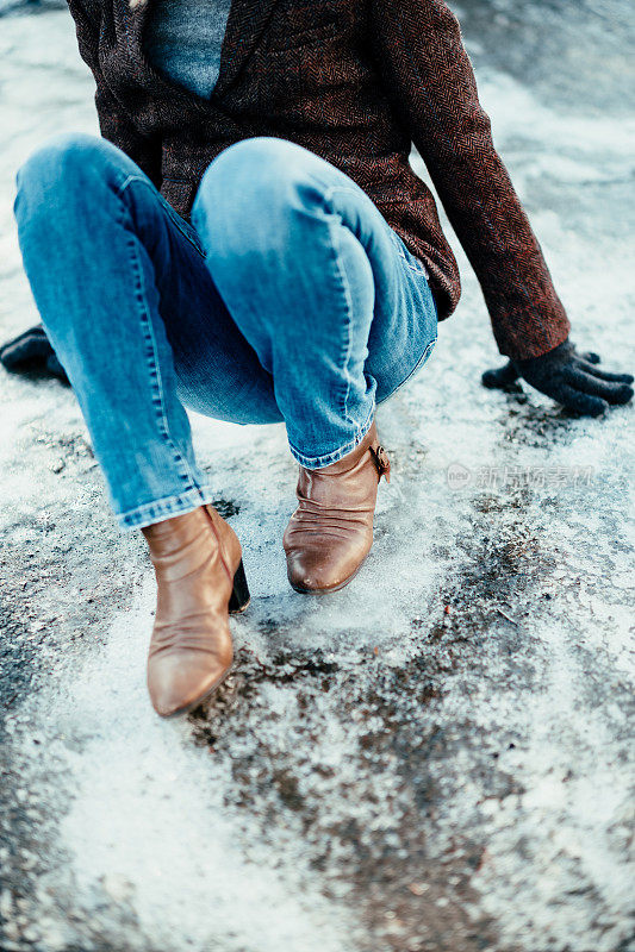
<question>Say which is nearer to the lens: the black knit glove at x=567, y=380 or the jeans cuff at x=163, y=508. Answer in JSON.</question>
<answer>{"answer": "jeans cuff"}</answer>
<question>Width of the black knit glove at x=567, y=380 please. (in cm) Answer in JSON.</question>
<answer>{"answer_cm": 8.9}</answer>
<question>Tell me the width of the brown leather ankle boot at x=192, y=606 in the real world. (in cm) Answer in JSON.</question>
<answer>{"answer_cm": 8.3}</answer>
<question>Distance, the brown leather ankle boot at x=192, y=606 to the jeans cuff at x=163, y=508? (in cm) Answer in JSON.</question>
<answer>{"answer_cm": 10.7}</answer>
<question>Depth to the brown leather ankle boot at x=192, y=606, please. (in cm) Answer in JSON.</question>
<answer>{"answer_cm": 101.0}</answer>
